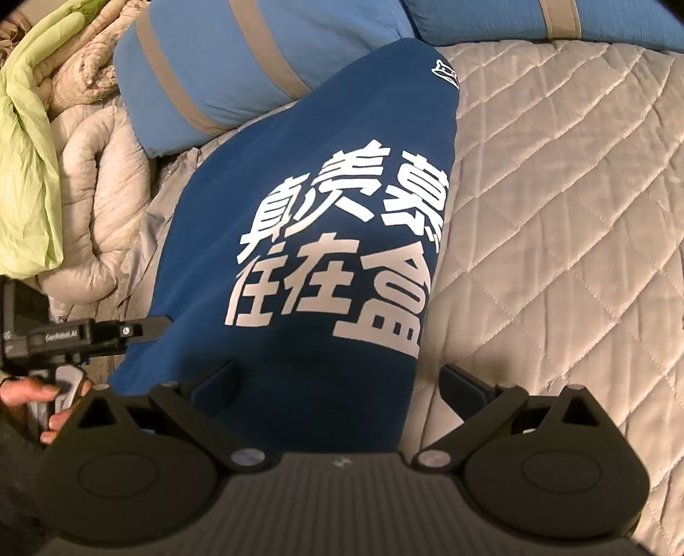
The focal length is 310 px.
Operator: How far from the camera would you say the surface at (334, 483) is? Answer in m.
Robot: 0.050m
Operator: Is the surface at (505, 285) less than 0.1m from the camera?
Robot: no
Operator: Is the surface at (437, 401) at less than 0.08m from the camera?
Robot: no
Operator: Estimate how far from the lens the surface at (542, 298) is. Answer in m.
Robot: 0.150m
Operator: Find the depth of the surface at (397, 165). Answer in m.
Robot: 0.161m
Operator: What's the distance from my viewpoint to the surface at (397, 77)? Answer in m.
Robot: 0.202m
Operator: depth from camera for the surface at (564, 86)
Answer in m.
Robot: 0.193m
